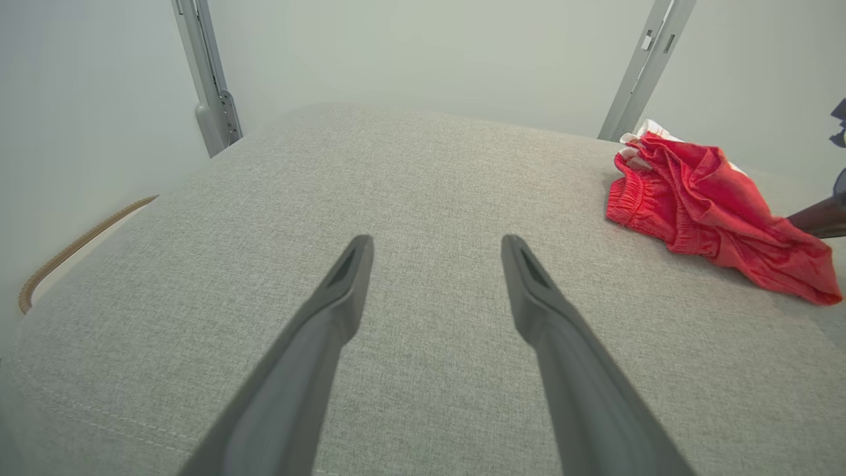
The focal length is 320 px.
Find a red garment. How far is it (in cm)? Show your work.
Pixel: (691, 202)
Endpoints: (714, 264), (748, 178)
Size in the image = √((748 - 714)² + (264 - 178)²) = 92 px
Actual size ≈ 7.1 cm
Distance = focal length · actual size / size in the image = 320 · 7.1 / 92 = 24.7 cm
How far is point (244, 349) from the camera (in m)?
0.19
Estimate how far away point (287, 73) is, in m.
0.81
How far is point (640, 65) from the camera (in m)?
0.67
